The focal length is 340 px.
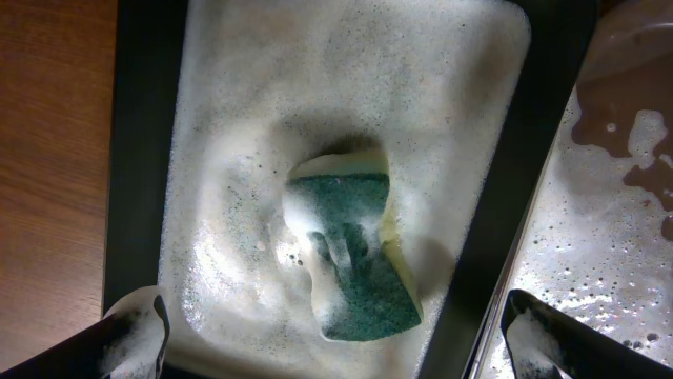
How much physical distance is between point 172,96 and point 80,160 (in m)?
0.08

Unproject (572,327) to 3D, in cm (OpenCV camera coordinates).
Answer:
(5.0, 2.9, 7.1)

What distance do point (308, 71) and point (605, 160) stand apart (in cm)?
15.4

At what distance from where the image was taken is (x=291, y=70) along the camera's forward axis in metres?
0.18

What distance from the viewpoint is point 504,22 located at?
0.16 meters

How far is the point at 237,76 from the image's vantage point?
0.598 ft

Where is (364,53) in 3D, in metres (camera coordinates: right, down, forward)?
(0.014, -0.069, 0.171)

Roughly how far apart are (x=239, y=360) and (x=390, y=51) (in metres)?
0.21

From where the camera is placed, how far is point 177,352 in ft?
0.75

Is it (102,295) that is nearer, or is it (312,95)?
(312,95)

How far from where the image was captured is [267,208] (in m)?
0.20

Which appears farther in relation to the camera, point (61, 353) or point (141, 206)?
point (141, 206)

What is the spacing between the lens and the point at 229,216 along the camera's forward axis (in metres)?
0.20

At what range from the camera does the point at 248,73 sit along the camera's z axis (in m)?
0.18

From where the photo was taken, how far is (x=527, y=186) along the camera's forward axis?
17.3 centimetres

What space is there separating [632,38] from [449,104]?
84mm

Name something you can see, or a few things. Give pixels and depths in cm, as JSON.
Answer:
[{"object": "green sponge", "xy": [358, 267], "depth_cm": 16.5}, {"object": "smaller tray", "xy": [142, 158], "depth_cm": 19.1}]

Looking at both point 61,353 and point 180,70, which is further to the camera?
point 180,70
